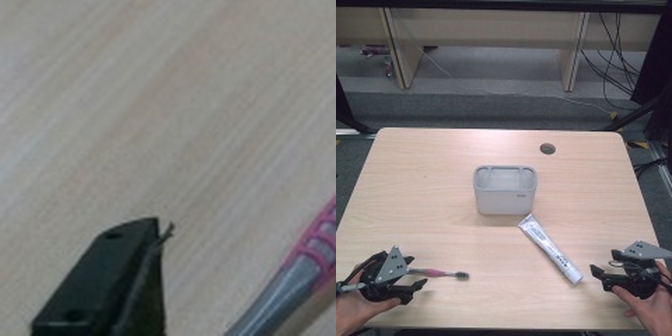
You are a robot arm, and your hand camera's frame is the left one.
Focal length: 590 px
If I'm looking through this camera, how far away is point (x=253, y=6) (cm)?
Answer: Roughly 18.4 cm.
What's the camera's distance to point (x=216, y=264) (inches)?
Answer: Estimated at 5.7 in.
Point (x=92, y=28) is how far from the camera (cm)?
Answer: Roughly 20.1 cm.
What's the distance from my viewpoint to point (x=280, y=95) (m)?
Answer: It's roughly 0.164 m from the lens.
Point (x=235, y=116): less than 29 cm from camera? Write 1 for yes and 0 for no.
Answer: 1
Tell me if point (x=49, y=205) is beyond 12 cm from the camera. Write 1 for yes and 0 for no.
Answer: 1
